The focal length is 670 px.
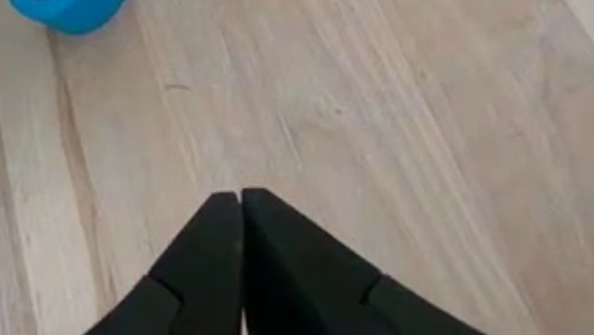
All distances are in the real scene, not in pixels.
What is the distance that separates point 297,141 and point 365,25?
4.6 centimetres

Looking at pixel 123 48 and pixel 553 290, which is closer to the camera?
pixel 553 290

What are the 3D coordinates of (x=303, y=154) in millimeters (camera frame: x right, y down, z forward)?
(1, -5, 237)

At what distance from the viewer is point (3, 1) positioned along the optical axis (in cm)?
32.2

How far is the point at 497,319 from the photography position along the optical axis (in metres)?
0.205

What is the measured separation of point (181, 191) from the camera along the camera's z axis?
25.8 cm

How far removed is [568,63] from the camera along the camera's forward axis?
20.5cm

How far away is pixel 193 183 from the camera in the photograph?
25.6cm

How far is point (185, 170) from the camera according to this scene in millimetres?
258

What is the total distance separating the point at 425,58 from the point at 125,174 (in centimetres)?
12.7

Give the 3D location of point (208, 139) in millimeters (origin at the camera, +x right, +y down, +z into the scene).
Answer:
(-35, -11, 255)

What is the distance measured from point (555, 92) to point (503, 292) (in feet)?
0.193

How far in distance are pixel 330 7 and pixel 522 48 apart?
6.5cm

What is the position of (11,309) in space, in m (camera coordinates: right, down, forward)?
(-0.128, 0.064, 0.290)

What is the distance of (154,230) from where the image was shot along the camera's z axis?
0.857 feet

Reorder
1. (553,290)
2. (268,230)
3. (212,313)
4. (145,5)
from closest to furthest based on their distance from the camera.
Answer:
(212,313) → (268,230) → (553,290) → (145,5)

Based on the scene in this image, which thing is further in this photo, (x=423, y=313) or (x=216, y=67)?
(x=216, y=67)

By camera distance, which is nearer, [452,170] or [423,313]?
[423,313]

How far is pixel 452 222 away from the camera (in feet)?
0.702

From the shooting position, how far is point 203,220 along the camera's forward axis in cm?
9.2

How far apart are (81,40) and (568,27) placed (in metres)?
0.196

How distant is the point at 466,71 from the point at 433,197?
4.0 cm

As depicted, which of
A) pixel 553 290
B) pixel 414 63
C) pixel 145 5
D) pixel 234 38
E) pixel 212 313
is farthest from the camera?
pixel 145 5
